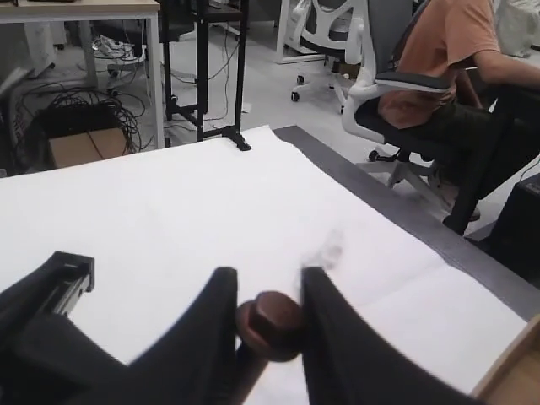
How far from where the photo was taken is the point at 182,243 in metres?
0.503

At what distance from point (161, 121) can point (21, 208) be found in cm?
142.2

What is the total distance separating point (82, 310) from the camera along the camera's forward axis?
0.409 metres

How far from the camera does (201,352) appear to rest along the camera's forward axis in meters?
0.075

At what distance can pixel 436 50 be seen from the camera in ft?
4.722

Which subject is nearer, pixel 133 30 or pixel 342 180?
pixel 342 180

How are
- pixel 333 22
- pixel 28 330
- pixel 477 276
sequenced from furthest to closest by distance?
pixel 333 22
pixel 477 276
pixel 28 330

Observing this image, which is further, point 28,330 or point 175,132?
point 175,132

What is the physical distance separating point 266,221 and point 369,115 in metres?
1.279

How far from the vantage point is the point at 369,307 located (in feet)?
1.473

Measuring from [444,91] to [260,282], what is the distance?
3.878 ft

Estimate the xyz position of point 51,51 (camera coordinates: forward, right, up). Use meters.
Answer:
(2.863, -1.502, 0.916)

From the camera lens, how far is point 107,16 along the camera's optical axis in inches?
59.35

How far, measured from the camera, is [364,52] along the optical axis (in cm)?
160.2

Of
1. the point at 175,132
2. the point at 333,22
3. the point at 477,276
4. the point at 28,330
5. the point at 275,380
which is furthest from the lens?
the point at 333,22

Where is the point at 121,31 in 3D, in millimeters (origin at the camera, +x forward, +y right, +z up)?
(2407, -859, 883)

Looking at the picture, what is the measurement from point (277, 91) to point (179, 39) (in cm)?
76.5

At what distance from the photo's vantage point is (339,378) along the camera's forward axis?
0.069 m

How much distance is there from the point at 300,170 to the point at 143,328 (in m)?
0.366

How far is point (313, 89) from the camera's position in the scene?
10.062 ft

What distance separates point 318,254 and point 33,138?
66.43 inches

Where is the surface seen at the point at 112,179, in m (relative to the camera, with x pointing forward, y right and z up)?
(0.603, -0.229, 0.007)

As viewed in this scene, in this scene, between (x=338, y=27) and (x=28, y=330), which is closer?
(x=28, y=330)
